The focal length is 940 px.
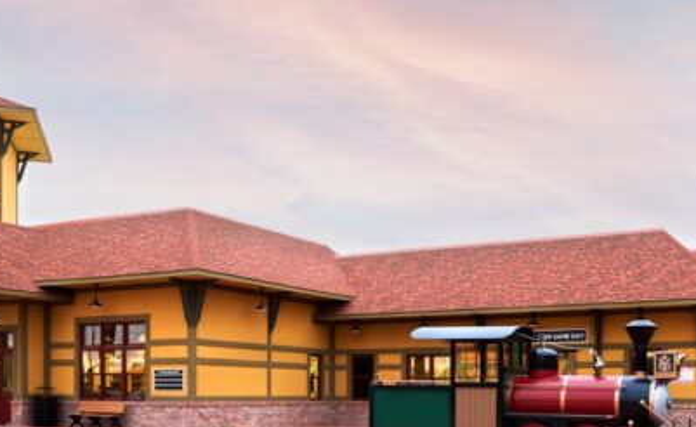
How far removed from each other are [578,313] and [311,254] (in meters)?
10.5

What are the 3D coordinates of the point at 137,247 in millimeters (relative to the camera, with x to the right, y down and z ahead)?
(-6071, 998, 27602)

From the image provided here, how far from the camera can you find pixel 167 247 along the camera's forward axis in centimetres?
2688

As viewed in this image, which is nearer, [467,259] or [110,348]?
[110,348]

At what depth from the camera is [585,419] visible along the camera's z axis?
16.4 m

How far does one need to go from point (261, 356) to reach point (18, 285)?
716 cm

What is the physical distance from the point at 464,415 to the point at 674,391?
10.9 m

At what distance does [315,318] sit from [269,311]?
3066 millimetres

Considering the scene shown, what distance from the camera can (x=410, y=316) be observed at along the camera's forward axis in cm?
2964

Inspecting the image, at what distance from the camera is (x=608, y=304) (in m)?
25.6

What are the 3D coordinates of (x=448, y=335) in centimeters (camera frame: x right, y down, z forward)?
(192, 233, 1776)

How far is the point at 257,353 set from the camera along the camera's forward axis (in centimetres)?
2812

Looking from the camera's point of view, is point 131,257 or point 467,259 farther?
point 467,259

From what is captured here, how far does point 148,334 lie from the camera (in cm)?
2635

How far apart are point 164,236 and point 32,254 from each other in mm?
4545

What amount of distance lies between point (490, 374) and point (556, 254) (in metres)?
13.4

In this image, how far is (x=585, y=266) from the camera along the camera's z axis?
28579 millimetres

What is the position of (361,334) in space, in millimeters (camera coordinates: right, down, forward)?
(468, 4043, 31376)

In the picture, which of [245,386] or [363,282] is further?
[363,282]

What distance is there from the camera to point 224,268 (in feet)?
84.9

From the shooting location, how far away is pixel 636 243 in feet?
94.7
